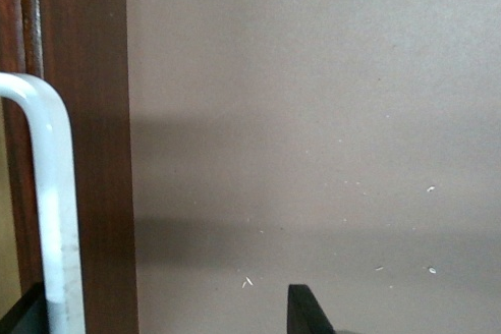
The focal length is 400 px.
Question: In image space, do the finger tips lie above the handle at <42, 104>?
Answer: No

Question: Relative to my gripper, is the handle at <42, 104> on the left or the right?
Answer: Left

